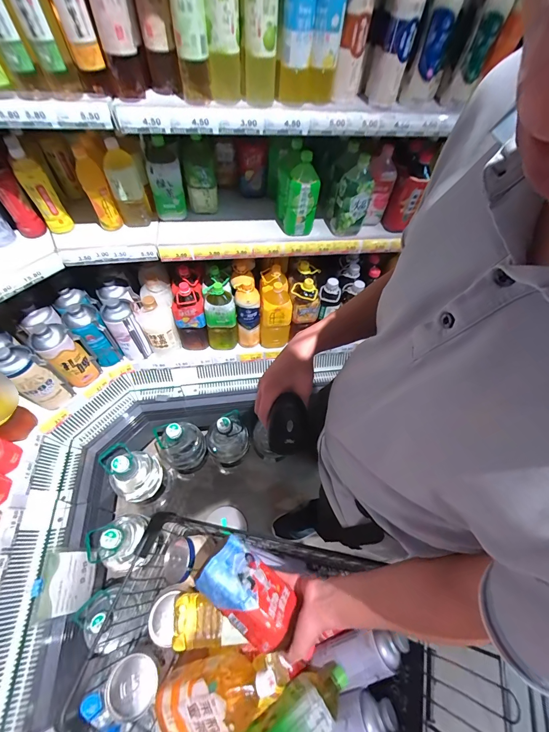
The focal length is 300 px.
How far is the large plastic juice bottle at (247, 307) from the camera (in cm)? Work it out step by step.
Opposite edges: (243, 275), (253, 347)
Physical size ~ 28.2 cm
Apparent size = sqrt((253 - 243)**2 + (347 - 275)**2) = 73 px
Distance from the camera = focal length * physical size / apparent size = 300 * 28.2 / 73 = 115.9 cm
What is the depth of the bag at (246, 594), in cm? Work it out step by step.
Opposite edges: (208, 559), (287, 637)
Physical size ~ 18.9 cm
Apparent size = sqrt((287 - 208)**2 + (637 - 559)**2) = 111 px
Distance from the camera = focal length * physical size / apparent size = 300 * 18.9 / 111 = 51.1 cm
